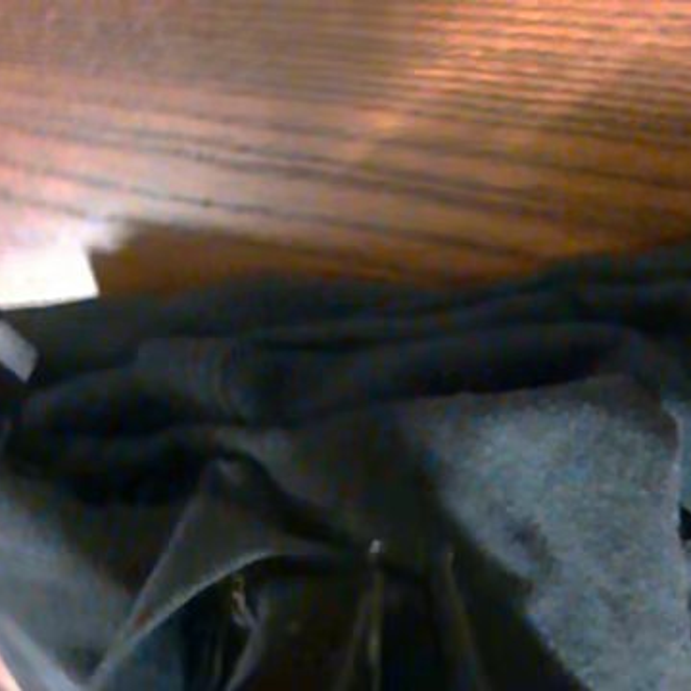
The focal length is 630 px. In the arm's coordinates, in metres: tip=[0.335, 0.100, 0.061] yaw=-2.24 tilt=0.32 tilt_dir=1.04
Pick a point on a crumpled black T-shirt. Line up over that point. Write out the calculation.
Crumpled black T-shirt: at (571, 442)
Going straight down, the gripper lands at: (498, 362)
Gap right in the image ≈ 0.021 m
Gap up in the image ≈ 0.019 m, ignoring height (the point only appears below the landing spot because of the viewpoint)
Image right, in the arm's axes = (cos(yaw), sin(yaw)) = (cos(-2.24), sin(-2.24)) = (-0.620, -0.784)
Image up, in the arm's axes = (-sin(yaw), cos(yaw)) = (0.784, -0.620)
Move = gap right × image right + gap up × image up = 0.021 × (-0.620, -0.784) + 0.019 × (0.784, -0.620) = (0.002, -0.028) m
Goal = tip + move = (0.335, 0.100) + (0.002, -0.028) = (0.337, 0.072) m
Length of the move = √(0.002² + (-0.028)²) = 0.028 m
Lined up to begin with (within 0.02 m)? 0.028 ≥ 0.02, so no
